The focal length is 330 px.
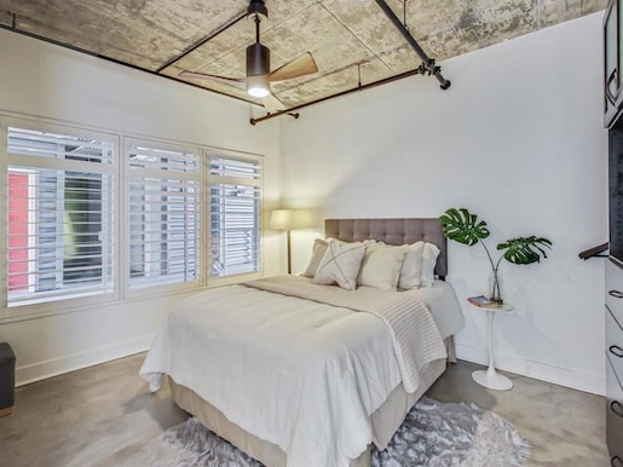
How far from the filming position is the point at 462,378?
2.88 meters

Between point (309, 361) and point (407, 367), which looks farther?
point (407, 367)

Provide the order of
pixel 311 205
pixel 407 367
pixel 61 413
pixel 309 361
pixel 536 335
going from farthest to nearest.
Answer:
pixel 311 205 > pixel 536 335 > pixel 61 413 > pixel 407 367 > pixel 309 361

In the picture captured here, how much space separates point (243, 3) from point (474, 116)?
2303 millimetres

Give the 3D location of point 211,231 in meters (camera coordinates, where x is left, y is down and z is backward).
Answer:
(1.29, -0.02, -4.16)

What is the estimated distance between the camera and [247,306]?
2.26 meters

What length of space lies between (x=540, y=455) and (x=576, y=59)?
295 centimetres

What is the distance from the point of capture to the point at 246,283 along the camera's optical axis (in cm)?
304

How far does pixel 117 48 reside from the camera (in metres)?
3.08

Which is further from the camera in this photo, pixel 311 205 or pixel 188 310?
pixel 311 205

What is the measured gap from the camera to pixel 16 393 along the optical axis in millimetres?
2609

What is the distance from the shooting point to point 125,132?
3416 millimetres

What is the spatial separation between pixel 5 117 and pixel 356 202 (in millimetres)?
3485

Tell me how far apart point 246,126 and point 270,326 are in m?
3.45

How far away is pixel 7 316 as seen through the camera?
2.74 m

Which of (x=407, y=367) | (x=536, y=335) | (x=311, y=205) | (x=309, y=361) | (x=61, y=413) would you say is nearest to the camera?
(x=309, y=361)

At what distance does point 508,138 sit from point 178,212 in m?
3.51

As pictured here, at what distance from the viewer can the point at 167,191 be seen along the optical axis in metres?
3.72

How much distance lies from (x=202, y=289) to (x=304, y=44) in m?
2.95

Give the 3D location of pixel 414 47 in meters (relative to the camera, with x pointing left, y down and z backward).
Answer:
(-0.83, -1.50, -2.67)

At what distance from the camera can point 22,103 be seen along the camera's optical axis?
284 cm

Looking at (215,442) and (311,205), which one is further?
(311,205)

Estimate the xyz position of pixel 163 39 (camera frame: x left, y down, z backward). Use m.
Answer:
(1.35, -1.77, -2.98)
